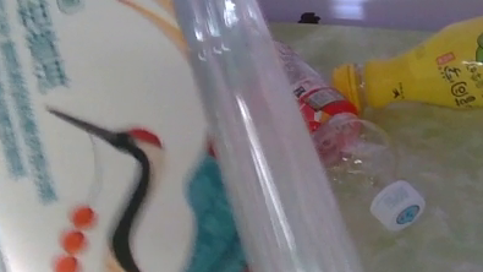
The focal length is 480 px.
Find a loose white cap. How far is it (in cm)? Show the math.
Pixel: (399, 205)
Edges: (381, 222), (415, 188)
Size in pixels = sqrt((415 - 381)**2 + (222 - 188)**2) = 48 px
Physical size ~ 3.0 cm
Depth = focal length * physical size / size in pixels = 480 * 3.0 / 48 = 30.0 cm
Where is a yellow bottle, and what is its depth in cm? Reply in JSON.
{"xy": [477, 72], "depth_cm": 34.1}
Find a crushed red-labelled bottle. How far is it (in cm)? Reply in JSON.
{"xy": [318, 109], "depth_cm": 34.7}
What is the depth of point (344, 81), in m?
0.392
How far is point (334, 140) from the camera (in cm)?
33.9
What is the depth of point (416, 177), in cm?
35.3
